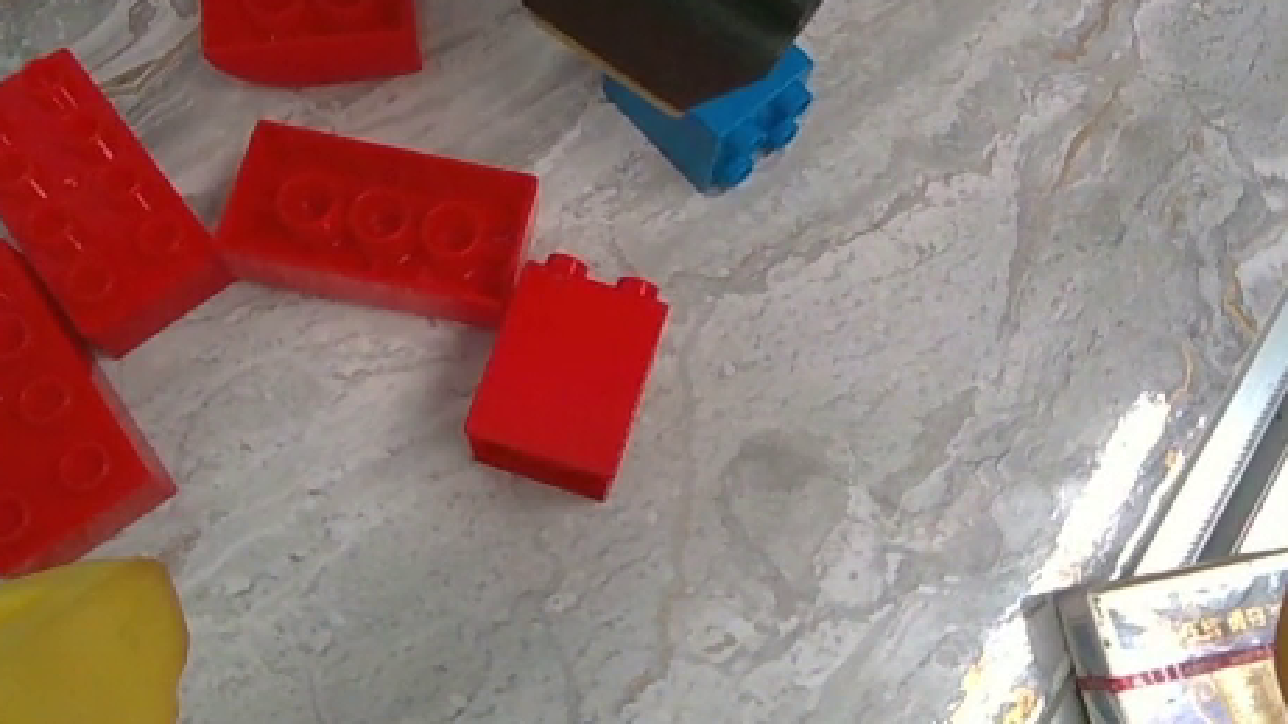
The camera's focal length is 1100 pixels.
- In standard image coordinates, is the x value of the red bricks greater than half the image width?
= no
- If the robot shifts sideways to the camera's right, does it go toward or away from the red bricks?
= away from
